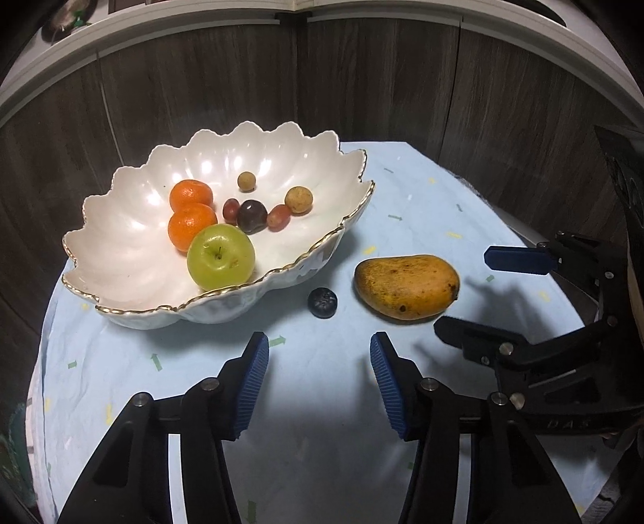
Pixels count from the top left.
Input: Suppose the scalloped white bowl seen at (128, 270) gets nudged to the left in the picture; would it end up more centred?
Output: no
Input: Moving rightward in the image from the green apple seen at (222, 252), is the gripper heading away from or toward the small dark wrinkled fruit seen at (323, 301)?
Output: toward
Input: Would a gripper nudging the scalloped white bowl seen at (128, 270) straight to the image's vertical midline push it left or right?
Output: right
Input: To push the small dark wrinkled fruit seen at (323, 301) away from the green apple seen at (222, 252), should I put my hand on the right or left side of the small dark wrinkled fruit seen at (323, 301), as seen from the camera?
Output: left
